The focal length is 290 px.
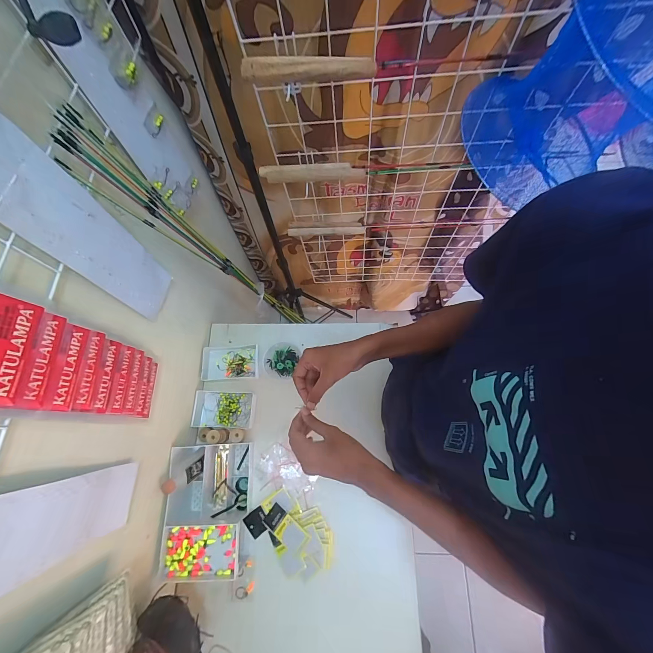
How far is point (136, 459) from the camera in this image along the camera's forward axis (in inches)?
19.28

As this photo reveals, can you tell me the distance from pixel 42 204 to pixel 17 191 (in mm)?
25

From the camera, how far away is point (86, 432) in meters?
0.393

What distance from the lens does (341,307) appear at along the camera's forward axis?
1.544m

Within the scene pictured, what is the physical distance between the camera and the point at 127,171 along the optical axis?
432mm

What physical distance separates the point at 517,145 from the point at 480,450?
0.534 meters

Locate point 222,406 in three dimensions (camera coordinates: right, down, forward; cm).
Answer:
(-25.3, 19.5, 71.1)

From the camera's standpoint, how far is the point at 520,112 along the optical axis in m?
0.465

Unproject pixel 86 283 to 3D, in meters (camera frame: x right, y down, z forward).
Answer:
(-0.323, -0.058, 0.392)

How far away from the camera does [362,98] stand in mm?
545

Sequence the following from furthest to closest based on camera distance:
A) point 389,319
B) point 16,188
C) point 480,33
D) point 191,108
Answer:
point 389,319 → point 191,108 → point 480,33 → point 16,188

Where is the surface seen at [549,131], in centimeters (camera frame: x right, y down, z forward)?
(37.7, -33.0, 49.4)

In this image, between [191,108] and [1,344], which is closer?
[1,344]

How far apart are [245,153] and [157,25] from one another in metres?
0.223

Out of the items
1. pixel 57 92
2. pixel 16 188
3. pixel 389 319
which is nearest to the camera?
pixel 16 188

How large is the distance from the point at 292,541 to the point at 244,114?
2.894 ft

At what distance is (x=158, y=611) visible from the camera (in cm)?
48.3

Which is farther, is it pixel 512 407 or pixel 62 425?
pixel 62 425

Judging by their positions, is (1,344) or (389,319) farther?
(389,319)

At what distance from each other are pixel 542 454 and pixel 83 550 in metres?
0.546

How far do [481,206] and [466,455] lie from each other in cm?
60.4

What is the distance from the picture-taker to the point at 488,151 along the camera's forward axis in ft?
1.761

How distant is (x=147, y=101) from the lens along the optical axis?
1.507 ft
